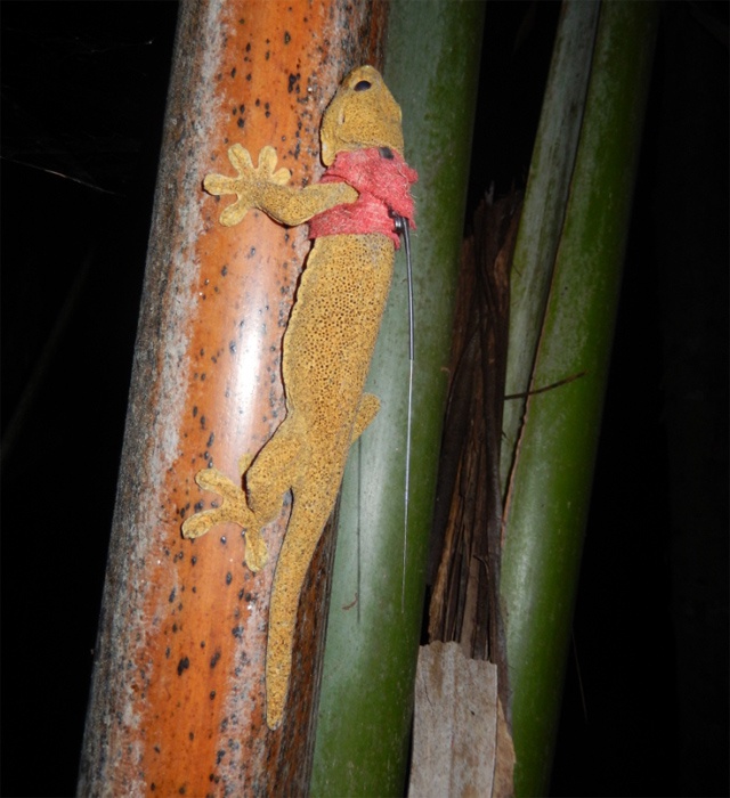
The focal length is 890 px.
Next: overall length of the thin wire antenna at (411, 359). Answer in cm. 13.1 cm
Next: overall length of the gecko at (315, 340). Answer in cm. 21.7 cm
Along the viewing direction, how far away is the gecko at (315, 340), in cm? 29.0 cm
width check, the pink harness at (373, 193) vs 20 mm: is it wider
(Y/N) Y
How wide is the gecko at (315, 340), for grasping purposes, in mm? 28 mm
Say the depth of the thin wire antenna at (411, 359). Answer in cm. 29.4 cm
